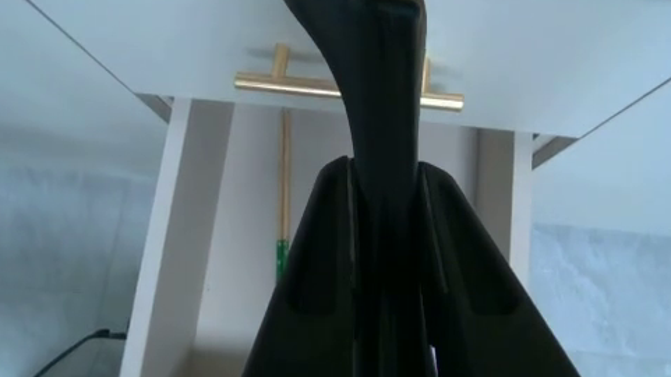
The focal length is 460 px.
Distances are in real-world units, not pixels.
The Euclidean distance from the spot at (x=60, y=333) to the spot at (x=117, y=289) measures 15.0 cm.
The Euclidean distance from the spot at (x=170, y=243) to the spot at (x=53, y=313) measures 73.7 cm.
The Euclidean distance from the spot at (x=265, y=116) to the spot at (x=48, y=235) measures 71.1 cm.
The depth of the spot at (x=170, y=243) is 45.6 cm.
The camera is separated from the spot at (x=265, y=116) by 61.9 cm.
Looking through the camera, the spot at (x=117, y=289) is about 100.2 cm away.
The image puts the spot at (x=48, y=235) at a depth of 103.0 cm.
